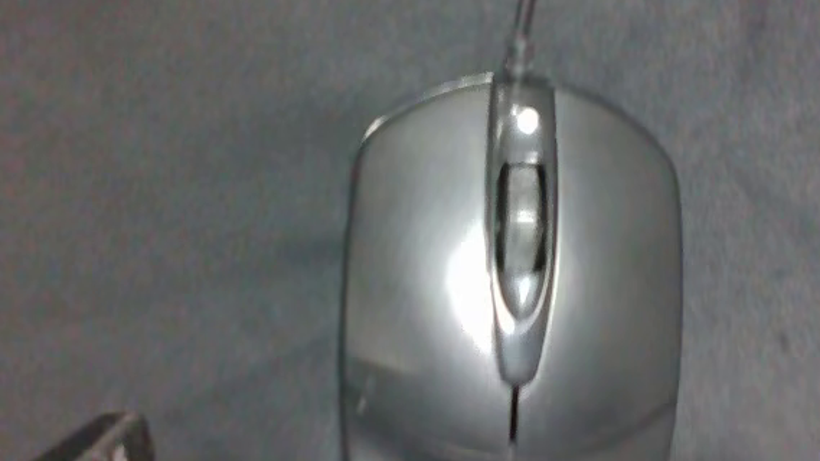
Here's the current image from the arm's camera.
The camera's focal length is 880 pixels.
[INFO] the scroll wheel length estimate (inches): 1.0
